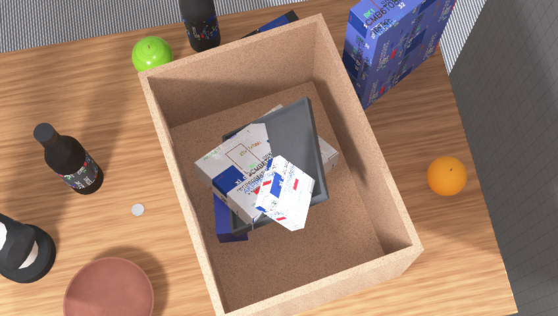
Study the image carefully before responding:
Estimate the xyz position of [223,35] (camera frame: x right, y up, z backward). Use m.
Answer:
(-0.106, 0.233, -1.326)

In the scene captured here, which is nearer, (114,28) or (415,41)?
(415,41)

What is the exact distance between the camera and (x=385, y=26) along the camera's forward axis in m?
0.999

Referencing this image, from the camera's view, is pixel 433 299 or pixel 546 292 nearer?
pixel 433 299

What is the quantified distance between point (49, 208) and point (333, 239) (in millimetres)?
501

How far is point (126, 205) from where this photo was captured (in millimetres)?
1221

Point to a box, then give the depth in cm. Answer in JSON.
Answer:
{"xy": [285, 193], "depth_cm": 100.3}

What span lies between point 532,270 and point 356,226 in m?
0.548

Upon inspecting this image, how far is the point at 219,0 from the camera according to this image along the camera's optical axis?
2227 millimetres

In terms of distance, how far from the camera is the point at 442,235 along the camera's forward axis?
3.924ft

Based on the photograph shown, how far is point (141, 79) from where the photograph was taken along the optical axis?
105.6cm

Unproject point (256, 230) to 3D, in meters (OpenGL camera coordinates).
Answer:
(-0.039, -0.124, -1.200)

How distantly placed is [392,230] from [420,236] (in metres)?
0.152

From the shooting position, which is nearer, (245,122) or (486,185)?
(245,122)

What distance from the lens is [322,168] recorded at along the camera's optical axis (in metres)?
1.064

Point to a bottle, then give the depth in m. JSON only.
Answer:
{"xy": [69, 160], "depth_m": 1.086}

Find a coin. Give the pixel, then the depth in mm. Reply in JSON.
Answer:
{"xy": [137, 209], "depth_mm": 1216}

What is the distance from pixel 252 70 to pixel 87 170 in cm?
32.0

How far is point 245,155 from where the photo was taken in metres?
1.130

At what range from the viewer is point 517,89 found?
142.8cm
